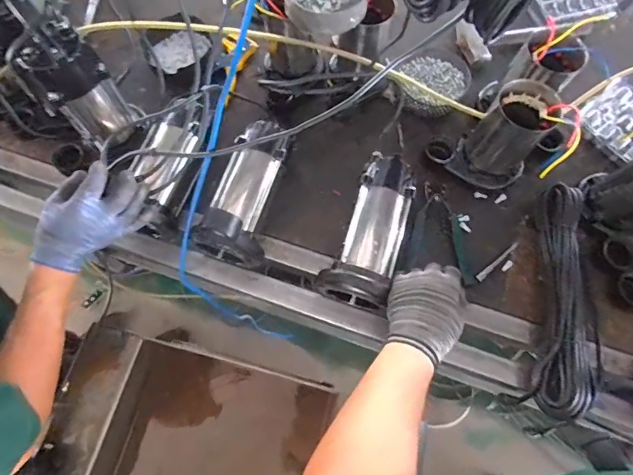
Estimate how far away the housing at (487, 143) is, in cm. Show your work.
Opposite edges: (454, 175), (558, 94)
Real span ≈ 21.9 cm
Span in the image = sqrt((558 - 454)^2 + (175 - 94)^2) = 132 px
Focal length ≈ 410 px
Distance from the camera = focal length * real span / span in the image = 410 * 21.9 / 132 = 68.0 cm
